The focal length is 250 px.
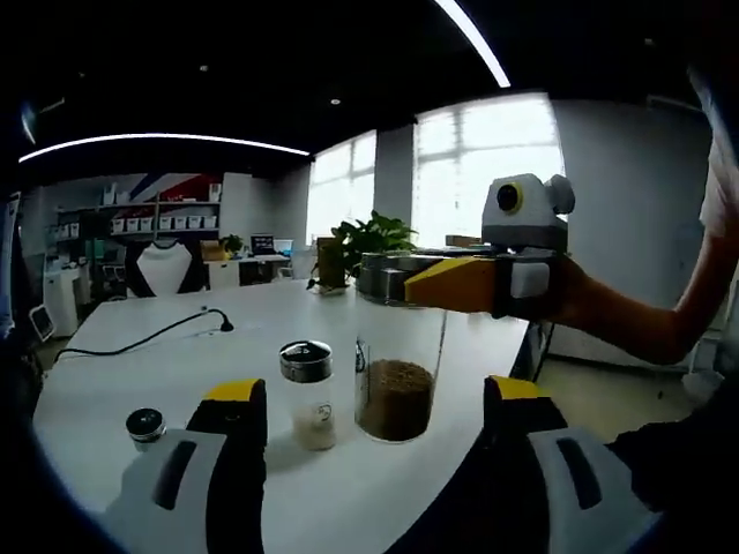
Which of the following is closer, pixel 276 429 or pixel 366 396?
pixel 366 396

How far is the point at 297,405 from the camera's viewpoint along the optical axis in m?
0.207

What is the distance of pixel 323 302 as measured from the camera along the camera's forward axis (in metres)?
0.895

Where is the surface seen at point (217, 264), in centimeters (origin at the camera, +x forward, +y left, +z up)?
(236.3, 183.2, 11.3)

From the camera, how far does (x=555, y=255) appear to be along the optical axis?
0.145m

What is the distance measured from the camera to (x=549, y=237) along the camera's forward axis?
5.98 inches

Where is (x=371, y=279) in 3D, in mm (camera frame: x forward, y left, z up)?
(121, 3, -3)

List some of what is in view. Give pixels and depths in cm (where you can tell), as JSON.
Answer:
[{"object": "white tabletop", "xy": [139, 374]}, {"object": "tiny jar", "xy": [146, 426]}, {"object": "smaller shaker", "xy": [307, 394], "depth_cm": 20.5}]

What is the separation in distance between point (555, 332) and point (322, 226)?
3656 millimetres

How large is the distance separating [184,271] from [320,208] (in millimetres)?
3290

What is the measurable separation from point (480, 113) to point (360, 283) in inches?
112.11

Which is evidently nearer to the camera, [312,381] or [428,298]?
[428,298]

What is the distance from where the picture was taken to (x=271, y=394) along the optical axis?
1.032 ft

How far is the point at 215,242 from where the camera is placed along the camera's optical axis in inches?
98.90

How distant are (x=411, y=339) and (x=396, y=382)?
27 millimetres

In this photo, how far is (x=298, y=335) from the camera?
56.0cm

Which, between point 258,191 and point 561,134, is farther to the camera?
point 258,191

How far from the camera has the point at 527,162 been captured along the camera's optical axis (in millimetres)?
1820
